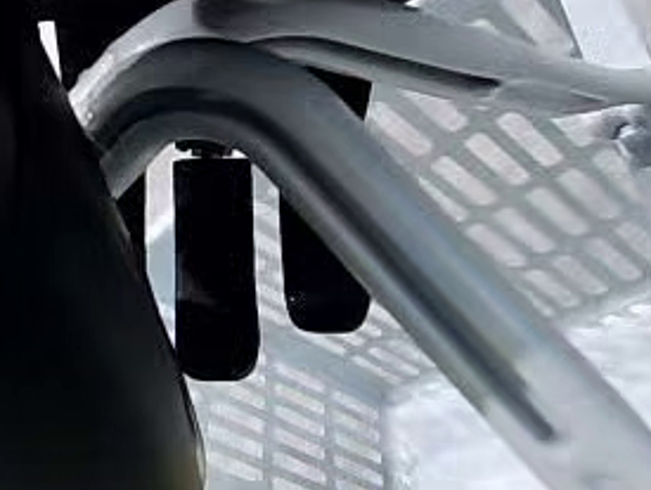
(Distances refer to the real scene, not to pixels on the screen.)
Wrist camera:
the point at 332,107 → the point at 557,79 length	72 millimetres
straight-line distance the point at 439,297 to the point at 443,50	34 millimetres
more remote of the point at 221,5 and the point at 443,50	the point at 443,50
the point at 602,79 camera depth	157 millimetres
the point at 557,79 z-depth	138 millimetres
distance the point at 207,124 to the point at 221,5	13 millimetres
